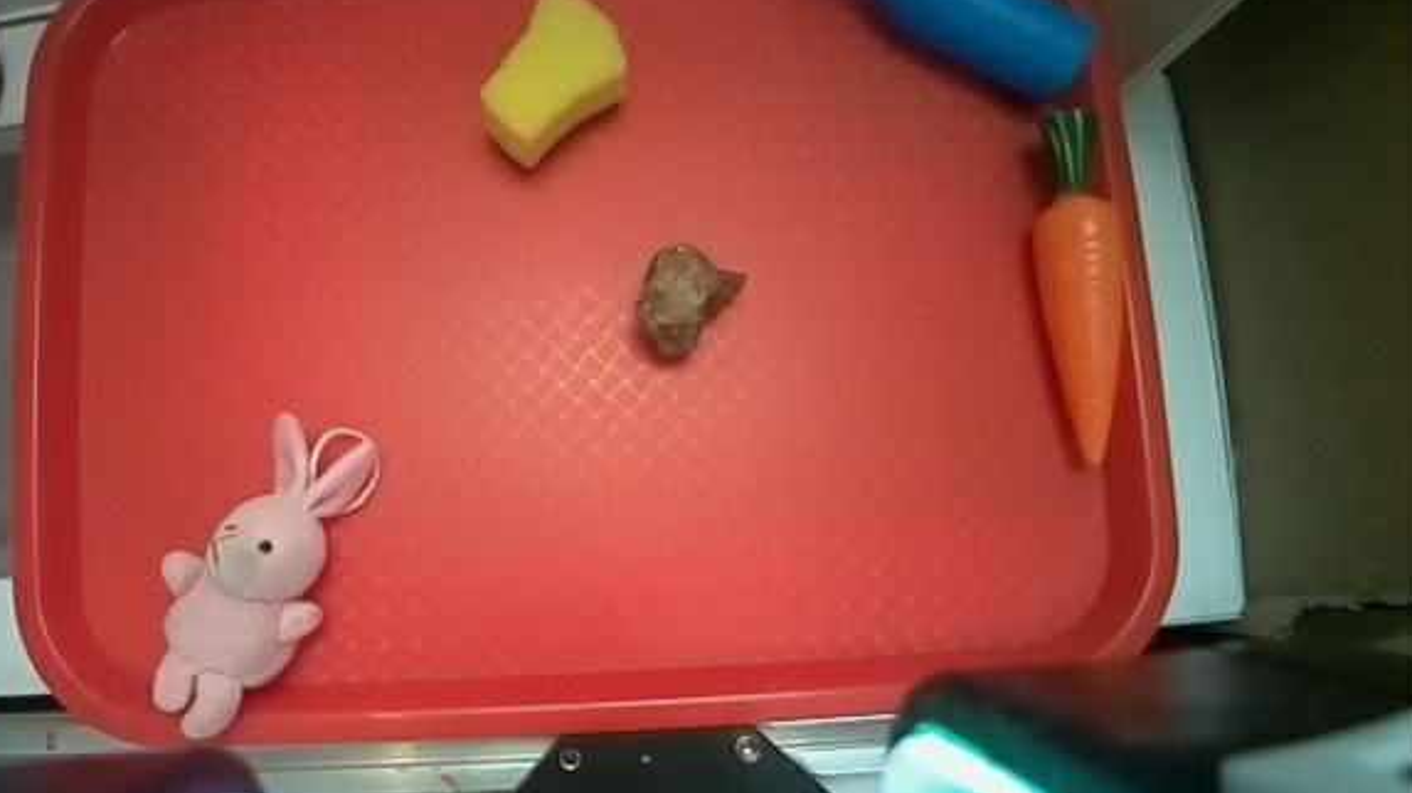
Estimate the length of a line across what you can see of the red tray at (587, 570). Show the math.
Actual size ≈ 43.2 cm
Opposite edges: (16, 346), (1148, 290)
Size in the image = √((1148 − 16)² + (346 − 290)²) = 1133 px
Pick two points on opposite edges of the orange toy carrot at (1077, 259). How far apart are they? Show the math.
Actual size ≈ 13.6 cm
Opposite edges: (1064, 112), (1097, 461)
Size in the image = √((1097 − 1064)² + (461 − 112)²) = 351 px
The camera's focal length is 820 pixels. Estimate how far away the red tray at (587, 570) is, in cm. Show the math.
Distance from the camera = focal length × actual size / size in the image = 820 × 43.2 / 1133 = 31.3 cm
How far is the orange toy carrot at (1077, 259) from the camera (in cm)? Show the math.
Distance from the camera = focal length × actual size / size in the image = 820 × 13.6 / 351 = 31.8 cm
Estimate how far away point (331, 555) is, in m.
0.307
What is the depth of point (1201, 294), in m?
0.322
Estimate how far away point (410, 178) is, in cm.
31.9
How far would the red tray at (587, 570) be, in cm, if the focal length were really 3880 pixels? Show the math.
Distance from the camera = focal length × actual size / size in the image = 3880 × 43.2 / 1133 = 147.9 cm
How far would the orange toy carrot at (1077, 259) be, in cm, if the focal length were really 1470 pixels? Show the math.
Distance from the camera = focal length × actual size / size in the image = 1470 × 13.6 / 351 = 57.0 cm
